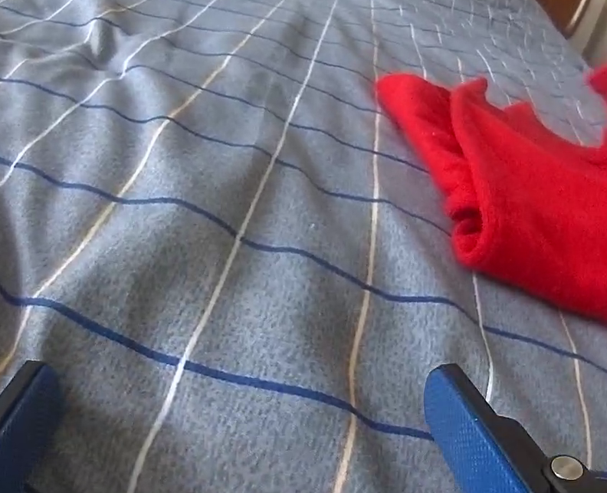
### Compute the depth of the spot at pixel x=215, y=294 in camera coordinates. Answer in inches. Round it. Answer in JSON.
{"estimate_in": 5}

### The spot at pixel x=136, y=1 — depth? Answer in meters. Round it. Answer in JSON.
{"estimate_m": 0.31}

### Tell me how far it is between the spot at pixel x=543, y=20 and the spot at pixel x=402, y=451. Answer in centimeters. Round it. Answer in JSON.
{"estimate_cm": 147}

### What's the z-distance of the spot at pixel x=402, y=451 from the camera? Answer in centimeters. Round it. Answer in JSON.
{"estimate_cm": 12}

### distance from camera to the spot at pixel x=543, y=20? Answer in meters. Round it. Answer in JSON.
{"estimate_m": 1.18}

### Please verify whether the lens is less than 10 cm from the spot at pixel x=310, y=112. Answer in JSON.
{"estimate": false}

